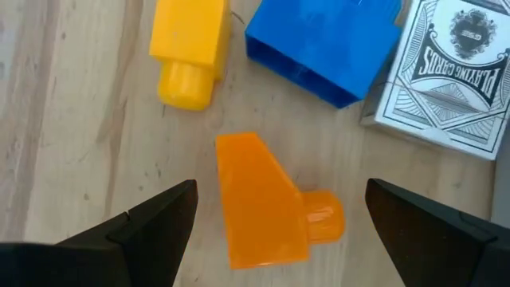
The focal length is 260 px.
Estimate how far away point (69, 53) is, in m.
0.15
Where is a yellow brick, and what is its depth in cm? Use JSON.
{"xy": [191, 48], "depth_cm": 11.8}
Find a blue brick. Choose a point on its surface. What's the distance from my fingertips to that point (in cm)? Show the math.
Where the fingertips would meet: pixel (281, 189), depth ≈ 10.9 cm
Blue brick: pixel (323, 40), depth ≈ 11.8 cm
Forward = object depth − fingertip depth = 11.8 − 10.9 = 0.9 cm
Right of the fingertips ≈ 2.1 cm
Down from the fingertips ≈ -6.7 cm
Distance = √(forward² + right² + down²) = √(0.9² + 2.1² + (-6.7)²) = 7.1 cm
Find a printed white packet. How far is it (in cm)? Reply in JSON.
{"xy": [450, 68], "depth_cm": 13.1}
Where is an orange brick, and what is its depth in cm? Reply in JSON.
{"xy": [259, 198], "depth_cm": 10.9}
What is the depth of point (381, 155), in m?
0.15
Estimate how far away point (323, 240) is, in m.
0.13
